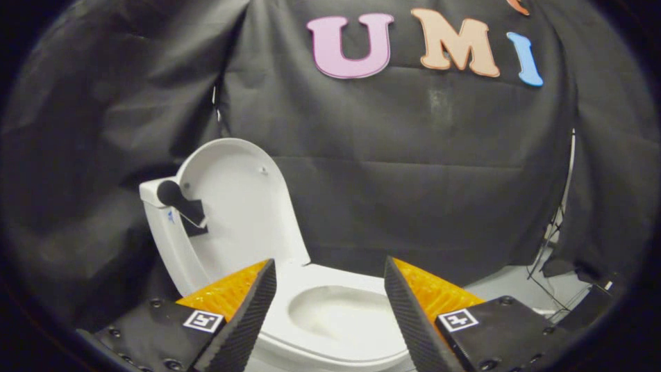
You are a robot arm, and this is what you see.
(1) So which is further, the spot at (387,229) or the spot at (388,53)?
Solution: the spot at (387,229)
(2) What's the camera's distance to the spot at (247,51)? A rough figure will do.
Solution: approx. 69 centimeters
(3) What depth does the camera see the spot at (473,186) at? A rough figure will do.
Solution: approx. 68 centimeters
(4) From the camera, how far is the spot at (290,15)? A rough figure will do.
Solution: approx. 64 centimeters
(5) Estimate the camera's range to the spot at (333,204). A rough figure will do.
Solution: approx. 79 centimeters
(6) Check: the spot at (328,42) nearer than 120 centimeters to camera?
Solution: yes
(7) Say how far the spot at (328,42) is from the spot at (387,229). A rough figure will do.
Solution: approx. 78 centimeters
